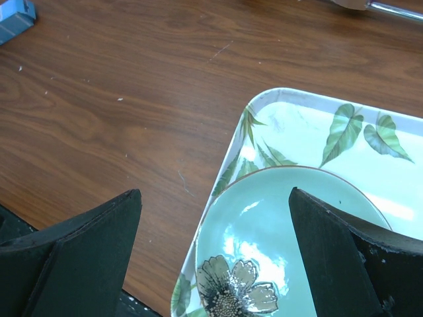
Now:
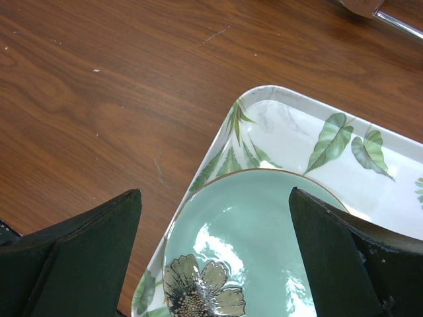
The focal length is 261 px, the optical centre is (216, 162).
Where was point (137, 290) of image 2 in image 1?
[174, 293]
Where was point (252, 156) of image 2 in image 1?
[268, 156]
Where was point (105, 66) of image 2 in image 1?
[127, 94]
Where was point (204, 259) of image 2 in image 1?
[233, 258]
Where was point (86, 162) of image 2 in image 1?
[119, 181]
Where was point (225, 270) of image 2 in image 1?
[254, 267]
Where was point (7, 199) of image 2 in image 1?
[57, 221]
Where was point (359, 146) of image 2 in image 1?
[372, 133]
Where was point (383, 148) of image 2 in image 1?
[396, 132]
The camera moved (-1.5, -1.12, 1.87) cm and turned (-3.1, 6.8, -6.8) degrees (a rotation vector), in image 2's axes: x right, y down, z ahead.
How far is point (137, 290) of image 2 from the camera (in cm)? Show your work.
Match in image 1: (174, 293)
Lens distortion: small
With the camera's turn undone = (174, 293) rotated by (3.1, -6.8, 6.8) degrees = (128, 272)
Disparity in y = 272 - 290 = -18 px
Pixels from centre = 272 - 162 = 110 px
Depth = (focal length · move down - pixels from centre · move ahead) / disparity = (261 · (-1.12) - 110 · 1.87) / (-18) = (-292.32 - 205.7) / (-18) = -498.02 / (-18) = 27.7 cm
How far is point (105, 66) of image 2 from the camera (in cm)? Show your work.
Match in image 1: (127, 94)
Lens distortion: small
With the camera's turn undone = (127, 94) rotated by (3.1, -6.8, 6.8) degrees = (99, 62)
Disparity in x = 99 - 105 = -6 px, too small to triangulate
Depth by eye ≈ 33.9 cm
